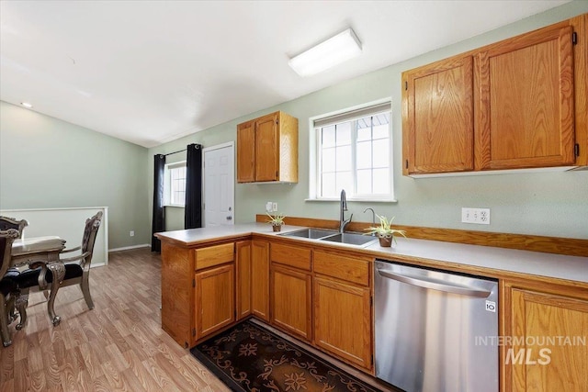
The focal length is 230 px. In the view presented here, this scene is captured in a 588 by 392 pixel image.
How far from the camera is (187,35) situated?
81.0 inches

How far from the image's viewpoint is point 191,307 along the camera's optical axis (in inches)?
74.4

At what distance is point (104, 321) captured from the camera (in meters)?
2.33

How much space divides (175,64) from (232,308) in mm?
2557

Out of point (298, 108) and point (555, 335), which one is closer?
point (555, 335)

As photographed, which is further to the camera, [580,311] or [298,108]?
[298,108]

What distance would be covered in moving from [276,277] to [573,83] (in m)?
2.26

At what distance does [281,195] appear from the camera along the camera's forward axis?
9.80 feet

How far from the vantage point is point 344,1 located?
1.58 m

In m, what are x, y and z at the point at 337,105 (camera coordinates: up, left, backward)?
(0.96, -0.46, -2.48)

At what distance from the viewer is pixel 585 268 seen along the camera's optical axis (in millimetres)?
1137

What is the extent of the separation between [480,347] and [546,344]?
26 centimetres

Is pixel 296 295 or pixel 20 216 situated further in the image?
pixel 20 216

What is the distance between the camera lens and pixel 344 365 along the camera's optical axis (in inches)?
68.3

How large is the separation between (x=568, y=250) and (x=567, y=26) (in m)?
1.24

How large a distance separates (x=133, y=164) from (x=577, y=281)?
272 inches

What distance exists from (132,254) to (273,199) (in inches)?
155

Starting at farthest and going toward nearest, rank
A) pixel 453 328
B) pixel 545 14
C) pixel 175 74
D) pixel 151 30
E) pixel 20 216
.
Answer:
pixel 20 216 → pixel 175 74 → pixel 151 30 → pixel 545 14 → pixel 453 328

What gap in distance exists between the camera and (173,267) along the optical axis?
203cm

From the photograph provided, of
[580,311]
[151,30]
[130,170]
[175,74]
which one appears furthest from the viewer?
[130,170]

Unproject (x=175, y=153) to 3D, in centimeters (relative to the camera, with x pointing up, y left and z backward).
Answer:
(88, 247, -486)

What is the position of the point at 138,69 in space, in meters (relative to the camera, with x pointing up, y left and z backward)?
(1.45, 1.79, -2.69)

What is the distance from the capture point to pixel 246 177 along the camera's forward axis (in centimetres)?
295
